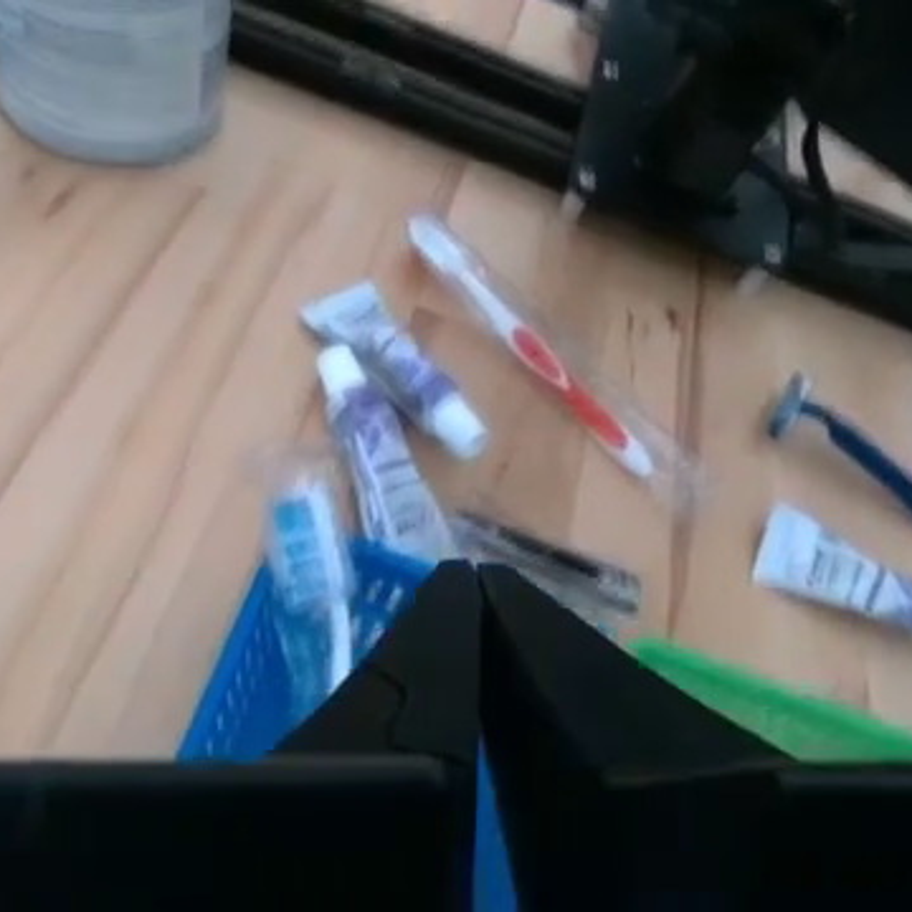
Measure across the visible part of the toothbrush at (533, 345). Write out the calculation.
True size ≈ 16.2 cm
Edge pixels: (412, 218), (654, 473)
Apparent size = sqrt((654 - 412)^2 + (473 - 218)^2) = 352 px
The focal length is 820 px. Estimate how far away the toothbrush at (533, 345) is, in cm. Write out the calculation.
Depth = focal length * true size / apparent size = 820 * 16.2 / 352 = 37.7 cm
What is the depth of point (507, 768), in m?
0.085
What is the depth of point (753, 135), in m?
0.402
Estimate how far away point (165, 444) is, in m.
0.316
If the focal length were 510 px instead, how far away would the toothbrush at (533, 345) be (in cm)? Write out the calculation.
Depth = focal length * true size / apparent size = 510 * 16.2 / 352 = 23.5 cm
